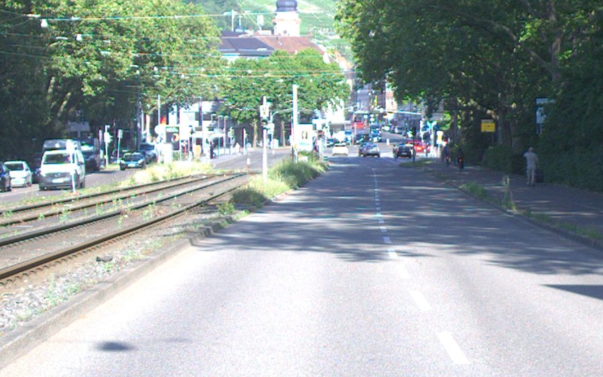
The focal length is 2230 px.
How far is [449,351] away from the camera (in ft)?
56.5

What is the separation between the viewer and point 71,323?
1906 centimetres

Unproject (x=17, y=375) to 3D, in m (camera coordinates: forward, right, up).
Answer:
(15.17, -1.93, -1.26)

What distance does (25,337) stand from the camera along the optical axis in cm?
1652

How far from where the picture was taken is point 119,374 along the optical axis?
50.0 feet

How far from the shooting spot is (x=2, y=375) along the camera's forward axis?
1514 centimetres

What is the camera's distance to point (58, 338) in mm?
18019

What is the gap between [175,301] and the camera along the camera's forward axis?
74.2 feet

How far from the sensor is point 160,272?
27.5 m

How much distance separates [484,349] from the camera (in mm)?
17393

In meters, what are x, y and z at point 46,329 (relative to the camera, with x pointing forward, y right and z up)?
(17.70, -2.02, -1.12)

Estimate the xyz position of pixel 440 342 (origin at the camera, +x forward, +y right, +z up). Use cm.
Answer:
(1817, 114, -125)
